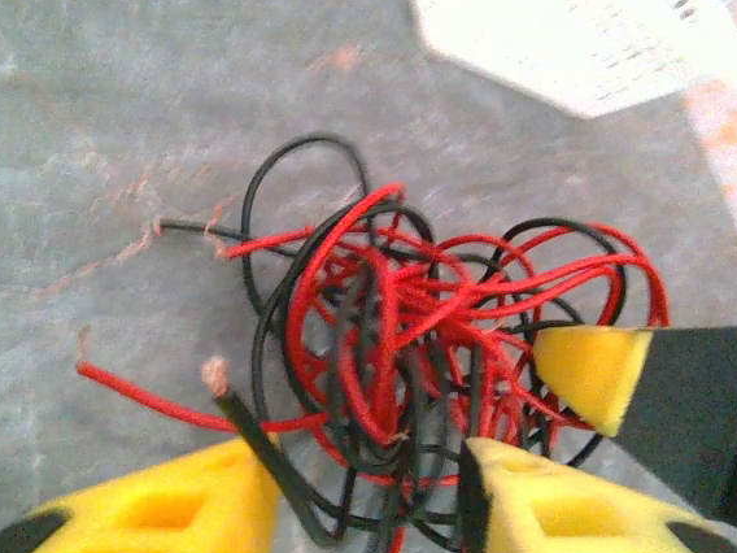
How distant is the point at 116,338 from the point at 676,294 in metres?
0.422

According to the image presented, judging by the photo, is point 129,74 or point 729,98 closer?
point 129,74

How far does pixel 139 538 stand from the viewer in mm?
61

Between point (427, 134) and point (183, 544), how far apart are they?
0.258m

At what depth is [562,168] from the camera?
1.227ft

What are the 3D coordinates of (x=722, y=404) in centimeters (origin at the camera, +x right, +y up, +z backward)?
(10.0, -3.6, -14.5)

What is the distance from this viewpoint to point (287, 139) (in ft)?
0.727

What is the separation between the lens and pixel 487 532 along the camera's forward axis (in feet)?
0.248

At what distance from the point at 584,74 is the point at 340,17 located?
0.173 meters

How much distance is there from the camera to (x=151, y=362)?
0.509ft

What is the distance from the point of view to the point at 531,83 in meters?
0.355

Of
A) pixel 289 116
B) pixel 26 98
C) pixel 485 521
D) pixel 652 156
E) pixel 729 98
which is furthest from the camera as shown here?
pixel 729 98

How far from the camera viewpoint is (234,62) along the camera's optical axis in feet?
0.719

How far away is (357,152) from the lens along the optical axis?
24.3cm

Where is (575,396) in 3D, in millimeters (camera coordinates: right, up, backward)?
(68, -39, -167)

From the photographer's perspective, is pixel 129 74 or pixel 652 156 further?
pixel 652 156

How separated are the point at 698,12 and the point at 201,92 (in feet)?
1.263

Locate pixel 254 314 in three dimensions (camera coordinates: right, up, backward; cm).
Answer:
(-4.1, -1.4, -18.2)

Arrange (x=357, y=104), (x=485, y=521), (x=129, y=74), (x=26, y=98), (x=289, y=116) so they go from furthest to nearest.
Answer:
(x=357, y=104) > (x=289, y=116) > (x=129, y=74) > (x=26, y=98) > (x=485, y=521)

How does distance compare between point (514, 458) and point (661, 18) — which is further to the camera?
point (661, 18)

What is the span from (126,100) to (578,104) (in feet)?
1.084

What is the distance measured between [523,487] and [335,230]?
83 millimetres

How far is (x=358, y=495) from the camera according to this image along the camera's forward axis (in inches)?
7.15
